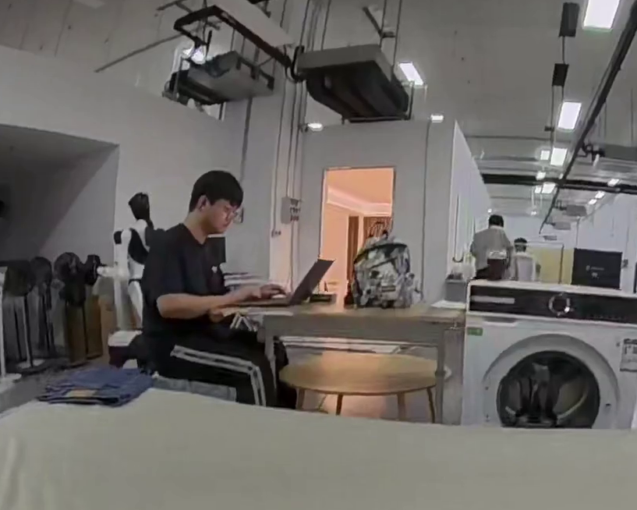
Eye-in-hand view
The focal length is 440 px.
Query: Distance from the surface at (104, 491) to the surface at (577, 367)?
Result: 4.4 feet.
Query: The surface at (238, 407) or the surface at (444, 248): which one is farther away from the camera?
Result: The surface at (444, 248).
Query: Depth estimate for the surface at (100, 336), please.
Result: 15.3 feet.
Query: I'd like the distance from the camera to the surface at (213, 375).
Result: 5.7 feet.
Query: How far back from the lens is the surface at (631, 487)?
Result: 1.6 feet.
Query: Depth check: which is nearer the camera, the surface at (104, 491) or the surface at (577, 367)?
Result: The surface at (104, 491).
